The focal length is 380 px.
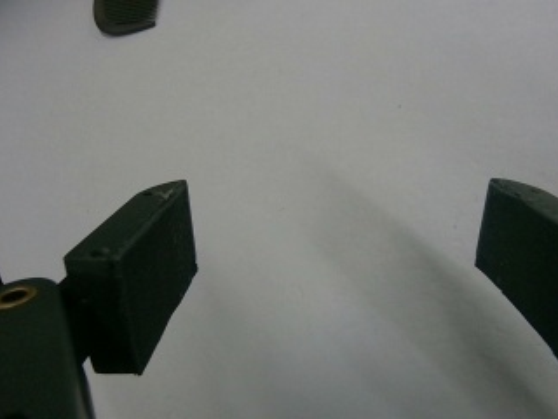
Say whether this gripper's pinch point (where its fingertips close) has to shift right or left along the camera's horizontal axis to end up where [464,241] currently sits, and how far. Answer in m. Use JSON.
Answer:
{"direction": "right", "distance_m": 0.047}

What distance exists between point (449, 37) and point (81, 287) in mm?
172

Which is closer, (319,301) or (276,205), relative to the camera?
(319,301)

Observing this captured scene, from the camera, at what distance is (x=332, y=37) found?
0.188 meters

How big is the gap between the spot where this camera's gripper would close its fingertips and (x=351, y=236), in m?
0.034

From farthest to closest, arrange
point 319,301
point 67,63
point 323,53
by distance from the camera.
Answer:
point 67,63 > point 323,53 > point 319,301

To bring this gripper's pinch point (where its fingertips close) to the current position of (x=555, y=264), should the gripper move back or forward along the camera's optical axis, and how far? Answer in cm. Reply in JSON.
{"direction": "back", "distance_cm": 4.1}

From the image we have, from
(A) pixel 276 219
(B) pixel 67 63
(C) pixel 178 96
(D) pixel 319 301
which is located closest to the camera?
(D) pixel 319 301

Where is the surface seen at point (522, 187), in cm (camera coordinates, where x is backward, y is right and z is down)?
(-8.7, 5.9, -0.5)

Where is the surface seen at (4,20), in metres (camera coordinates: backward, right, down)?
(-0.315, -0.214, -0.149)

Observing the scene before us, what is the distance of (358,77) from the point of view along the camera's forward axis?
0.173m

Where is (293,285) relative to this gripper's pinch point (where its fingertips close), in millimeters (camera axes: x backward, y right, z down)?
(-32, -12, 22)

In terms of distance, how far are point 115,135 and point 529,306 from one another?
0.206m

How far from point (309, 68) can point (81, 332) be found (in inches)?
6.01

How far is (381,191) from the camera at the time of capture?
146 mm

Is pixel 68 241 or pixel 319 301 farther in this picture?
pixel 68 241

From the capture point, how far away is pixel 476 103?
0.147 m

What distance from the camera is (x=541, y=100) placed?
138mm

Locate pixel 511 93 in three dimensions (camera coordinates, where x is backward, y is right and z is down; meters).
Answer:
(-0.143, 0.093, -0.046)

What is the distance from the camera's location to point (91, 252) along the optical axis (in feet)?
0.240

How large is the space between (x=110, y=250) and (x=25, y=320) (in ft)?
0.055

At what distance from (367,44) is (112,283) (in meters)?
0.159

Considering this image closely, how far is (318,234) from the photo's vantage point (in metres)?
0.148

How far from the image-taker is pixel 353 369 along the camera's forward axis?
125 mm

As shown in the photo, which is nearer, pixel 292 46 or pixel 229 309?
pixel 229 309

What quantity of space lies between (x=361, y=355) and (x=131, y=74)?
202mm

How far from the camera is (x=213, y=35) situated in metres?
0.220
